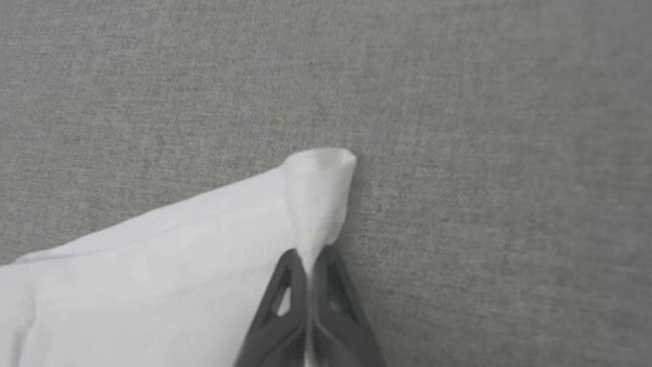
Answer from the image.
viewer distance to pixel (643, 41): 104 mm
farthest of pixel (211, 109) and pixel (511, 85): pixel (211, 109)
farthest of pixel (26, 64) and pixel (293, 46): pixel (26, 64)
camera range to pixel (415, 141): 114 mm
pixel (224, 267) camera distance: 121 mm
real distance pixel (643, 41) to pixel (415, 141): 59 mm
